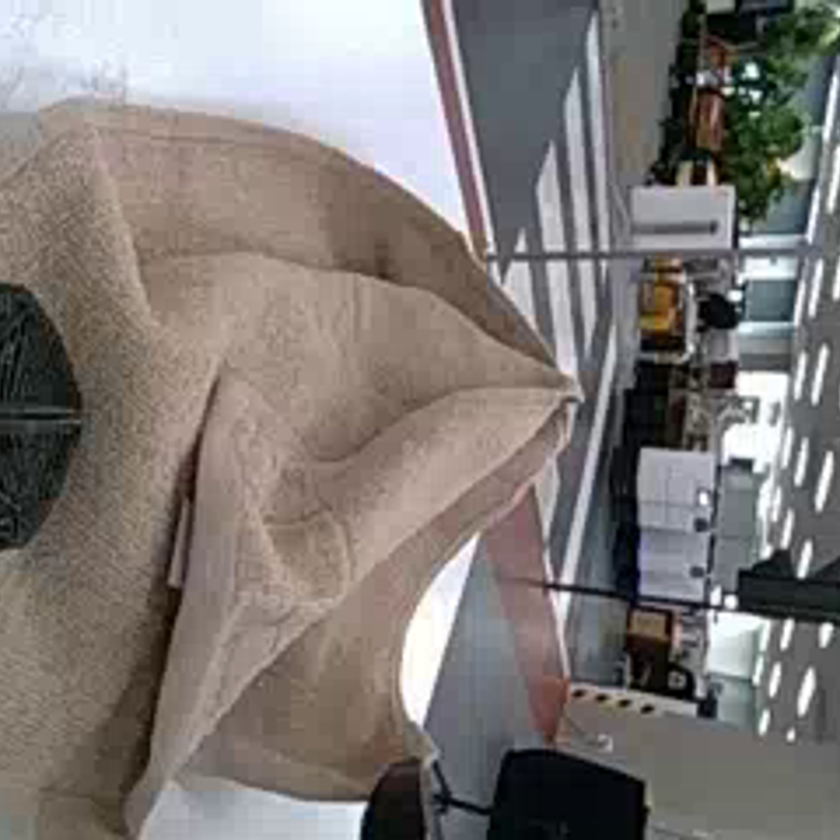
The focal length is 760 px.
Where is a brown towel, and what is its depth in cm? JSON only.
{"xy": [246, 302], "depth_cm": 26.0}
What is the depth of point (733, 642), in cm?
885.5
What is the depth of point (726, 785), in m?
5.616
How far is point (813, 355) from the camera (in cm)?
950.6
